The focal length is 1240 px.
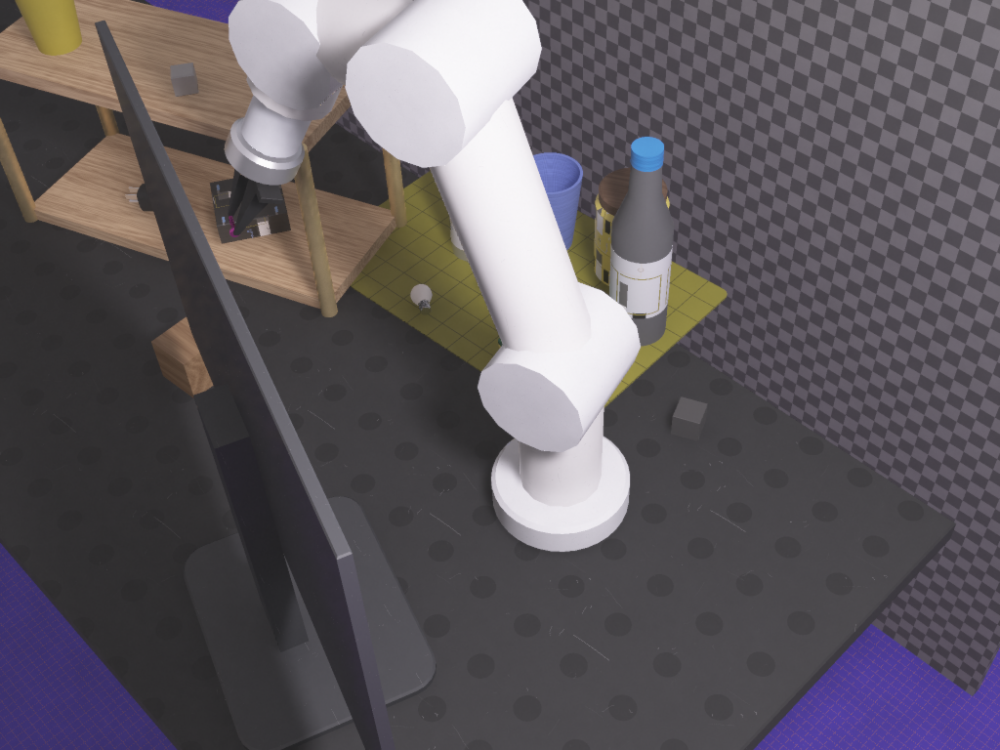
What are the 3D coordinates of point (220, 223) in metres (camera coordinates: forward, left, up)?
(1.377, 0.310, 0.168)

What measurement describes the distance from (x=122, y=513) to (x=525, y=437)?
1.335 ft

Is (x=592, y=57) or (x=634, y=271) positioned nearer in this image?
(x=634, y=271)

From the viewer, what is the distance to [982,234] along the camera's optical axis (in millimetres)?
1377

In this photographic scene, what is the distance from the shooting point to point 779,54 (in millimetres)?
1450

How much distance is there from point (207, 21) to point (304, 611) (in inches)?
25.80

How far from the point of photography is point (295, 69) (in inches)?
37.42

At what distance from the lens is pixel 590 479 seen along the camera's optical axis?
1094mm

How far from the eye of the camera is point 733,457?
1.181 m

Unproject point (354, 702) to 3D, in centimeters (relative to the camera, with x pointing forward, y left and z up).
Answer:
(81.4, 9.6, -21.4)

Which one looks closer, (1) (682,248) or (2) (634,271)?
(2) (634,271)

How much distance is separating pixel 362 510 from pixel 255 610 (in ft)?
0.446

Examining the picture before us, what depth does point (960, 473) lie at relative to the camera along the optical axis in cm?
161.0

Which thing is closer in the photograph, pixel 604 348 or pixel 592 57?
pixel 604 348

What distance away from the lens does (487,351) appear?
1287 millimetres

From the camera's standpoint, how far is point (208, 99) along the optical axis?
4.057 ft

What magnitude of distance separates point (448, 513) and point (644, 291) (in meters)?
0.293
